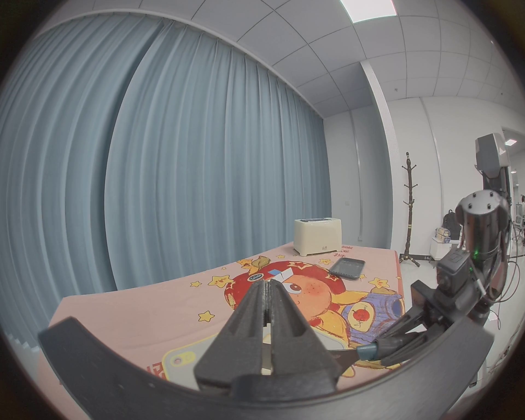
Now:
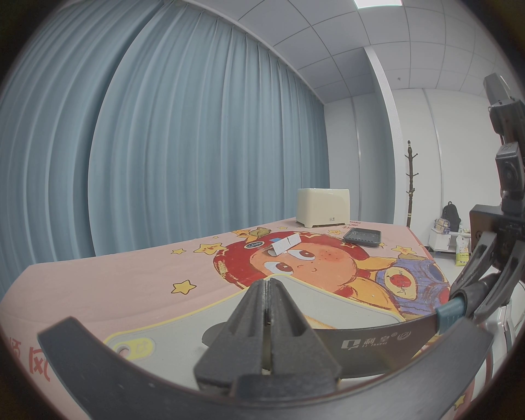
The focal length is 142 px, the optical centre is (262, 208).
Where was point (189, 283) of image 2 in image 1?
[209, 313]
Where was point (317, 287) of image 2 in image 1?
hidden
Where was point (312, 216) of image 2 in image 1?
[306, 246]
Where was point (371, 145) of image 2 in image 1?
[370, 158]
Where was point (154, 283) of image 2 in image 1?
[184, 313]
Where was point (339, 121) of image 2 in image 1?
[339, 135]
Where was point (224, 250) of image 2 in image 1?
[231, 283]
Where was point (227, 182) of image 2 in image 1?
[231, 206]
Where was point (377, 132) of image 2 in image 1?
[376, 144]
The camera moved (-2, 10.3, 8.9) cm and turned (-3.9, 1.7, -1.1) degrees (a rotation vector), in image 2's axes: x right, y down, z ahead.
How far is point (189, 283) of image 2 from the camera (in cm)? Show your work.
Same point in image 1: (209, 313)
Lens distortion: too large to triangulate
Depth by eye ≈ 19.1 cm
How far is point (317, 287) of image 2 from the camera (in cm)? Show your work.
Same point in image 1: hidden, so can't triangulate
Depth by eye ≈ 18.5 cm
